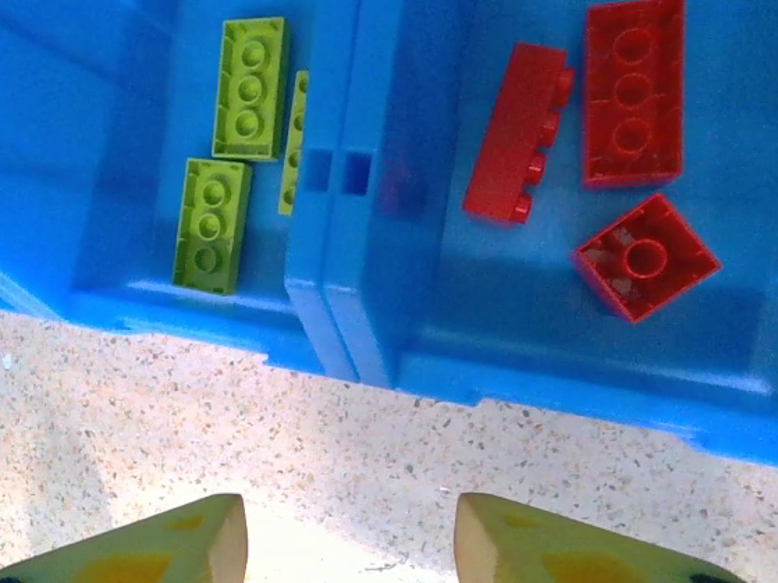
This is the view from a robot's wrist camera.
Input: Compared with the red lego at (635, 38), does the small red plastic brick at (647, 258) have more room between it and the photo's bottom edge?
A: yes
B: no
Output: B
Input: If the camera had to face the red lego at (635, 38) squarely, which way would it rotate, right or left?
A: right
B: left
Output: A
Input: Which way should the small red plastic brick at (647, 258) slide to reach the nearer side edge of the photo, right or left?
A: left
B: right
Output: B
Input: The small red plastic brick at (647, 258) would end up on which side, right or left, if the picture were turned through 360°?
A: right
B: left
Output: A
